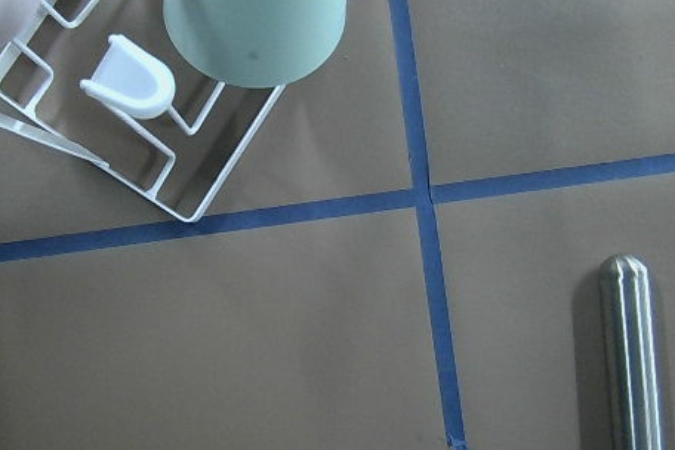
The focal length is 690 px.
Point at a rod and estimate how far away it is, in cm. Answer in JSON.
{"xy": [637, 432], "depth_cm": 35.3}
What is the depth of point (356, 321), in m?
0.366
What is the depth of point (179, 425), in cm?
36.7
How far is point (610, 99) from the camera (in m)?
0.364
